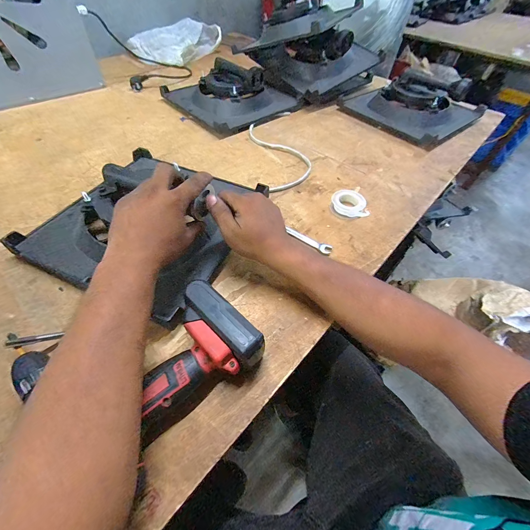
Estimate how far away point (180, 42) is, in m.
0.938
